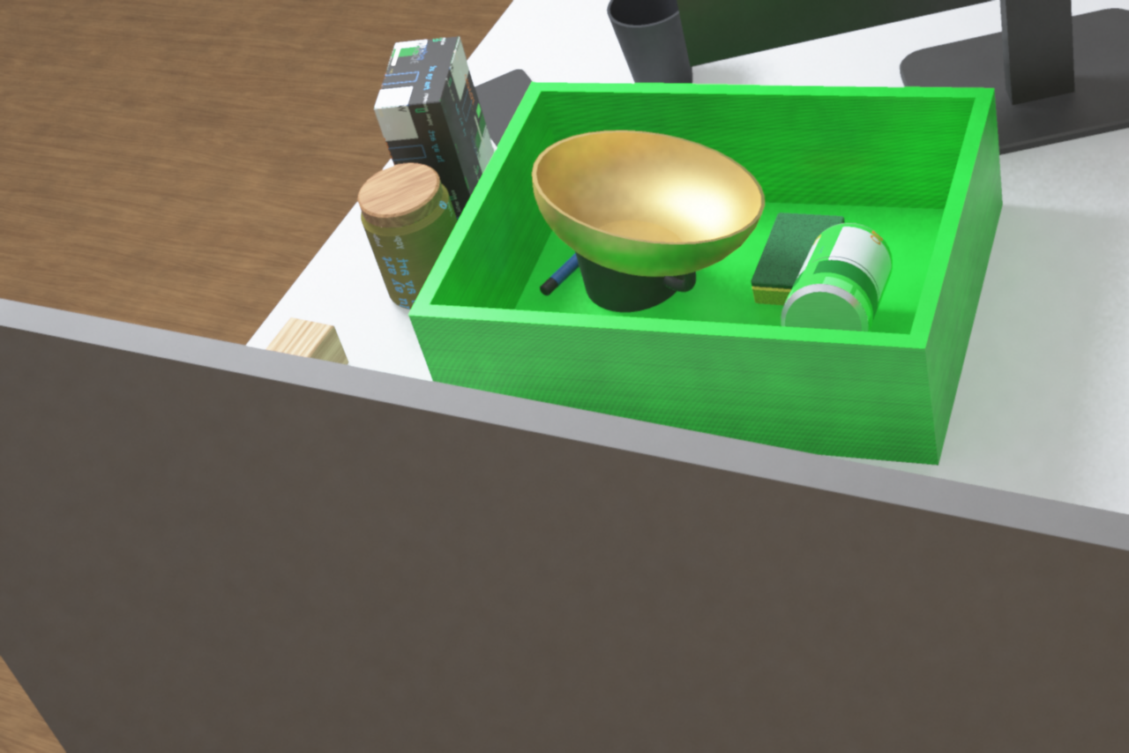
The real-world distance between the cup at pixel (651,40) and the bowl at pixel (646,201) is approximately 0.25 m.
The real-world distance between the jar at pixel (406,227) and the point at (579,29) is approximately 0.43 m.
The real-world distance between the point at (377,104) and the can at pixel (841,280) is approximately 0.45 m.
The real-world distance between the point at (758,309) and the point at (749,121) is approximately 0.16 m.
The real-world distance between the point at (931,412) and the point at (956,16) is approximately 0.58 m.
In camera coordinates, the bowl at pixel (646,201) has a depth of 1.55 m.
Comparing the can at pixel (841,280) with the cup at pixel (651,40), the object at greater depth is the cup.
